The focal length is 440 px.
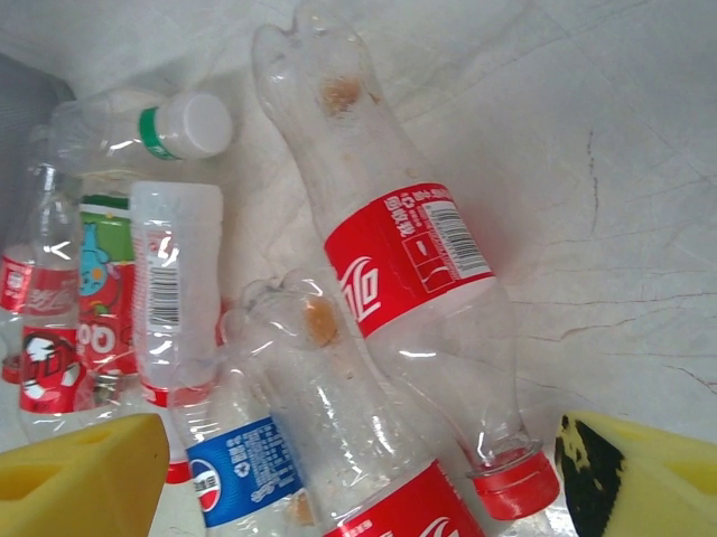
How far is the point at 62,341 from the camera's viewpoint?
322 millimetres

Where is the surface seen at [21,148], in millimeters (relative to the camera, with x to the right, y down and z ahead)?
(-281, -103, 370)

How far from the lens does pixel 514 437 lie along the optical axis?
0.166 meters

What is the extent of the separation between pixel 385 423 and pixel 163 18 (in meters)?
0.363

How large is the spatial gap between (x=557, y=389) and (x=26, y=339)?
36.1 cm

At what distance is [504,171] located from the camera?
0.669 feet

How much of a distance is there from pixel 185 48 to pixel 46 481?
35.5cm

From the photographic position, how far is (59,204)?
0.359m

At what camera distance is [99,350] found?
0.966 ft

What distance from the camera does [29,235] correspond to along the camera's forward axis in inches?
14.51

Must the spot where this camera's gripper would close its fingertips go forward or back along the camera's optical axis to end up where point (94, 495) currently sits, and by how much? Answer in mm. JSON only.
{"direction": "back", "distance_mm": 23}

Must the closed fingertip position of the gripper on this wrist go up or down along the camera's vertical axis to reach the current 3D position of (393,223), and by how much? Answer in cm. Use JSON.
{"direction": "up", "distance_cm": 5.3}

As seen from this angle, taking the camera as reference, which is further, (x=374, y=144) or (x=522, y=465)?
(x=374, y=144)

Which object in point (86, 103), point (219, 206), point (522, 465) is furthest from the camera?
point (86, 103)

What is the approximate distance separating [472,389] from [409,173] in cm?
8.9

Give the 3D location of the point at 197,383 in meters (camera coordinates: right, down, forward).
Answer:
(-0.091, 0.066, 0.256)

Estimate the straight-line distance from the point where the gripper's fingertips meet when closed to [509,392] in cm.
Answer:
9.6

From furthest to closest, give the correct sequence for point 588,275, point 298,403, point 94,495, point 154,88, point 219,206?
1. point 154,88
2. point 219,206
3. point 298,403
4. point 588,275
5. point 94,495

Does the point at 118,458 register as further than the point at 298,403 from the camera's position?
No

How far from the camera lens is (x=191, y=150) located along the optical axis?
0.907ft

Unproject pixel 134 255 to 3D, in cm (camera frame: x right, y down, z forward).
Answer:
(-13.6, -0.9, 27.3)

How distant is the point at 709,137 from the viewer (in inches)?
6.40

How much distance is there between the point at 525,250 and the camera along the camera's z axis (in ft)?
0.648

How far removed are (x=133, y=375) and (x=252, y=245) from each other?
4.91 inches

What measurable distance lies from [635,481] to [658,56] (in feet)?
0.573

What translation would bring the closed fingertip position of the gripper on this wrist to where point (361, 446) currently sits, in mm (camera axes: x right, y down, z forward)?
(2, 44, 104)

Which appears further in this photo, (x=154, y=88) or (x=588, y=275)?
(x=154, y=88)
